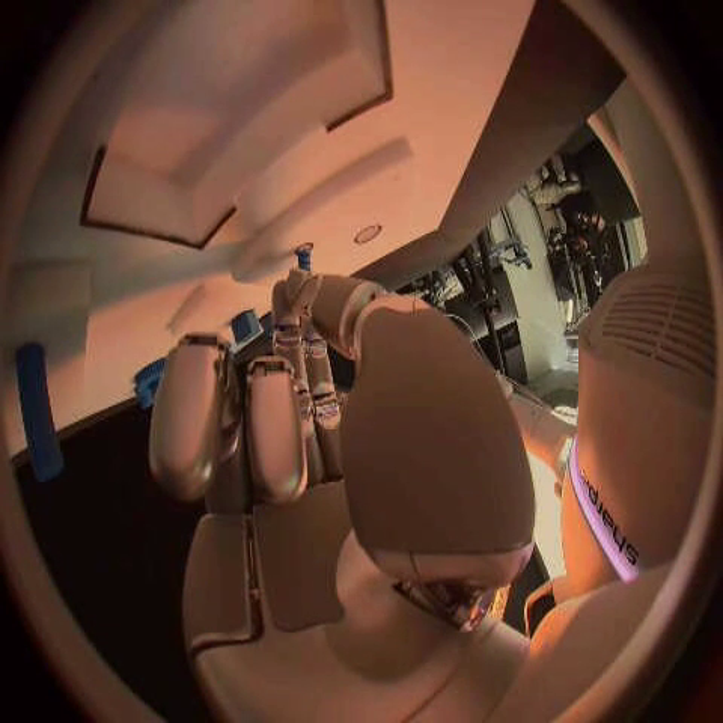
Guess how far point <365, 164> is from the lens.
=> That's 7.5 centimetres.
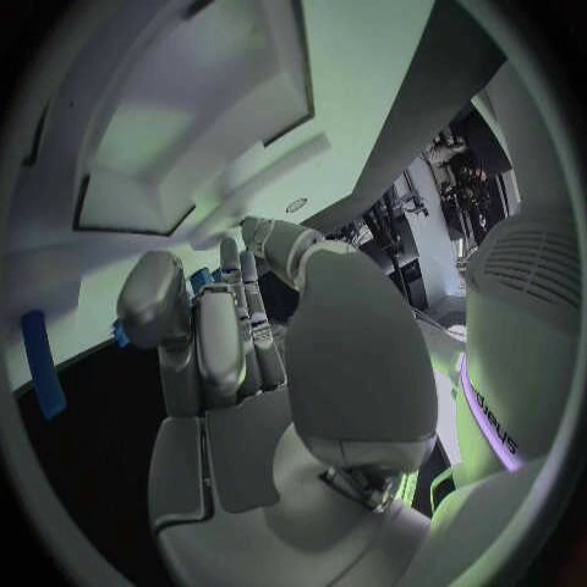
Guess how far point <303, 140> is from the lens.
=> That's 7.3 centimetres.
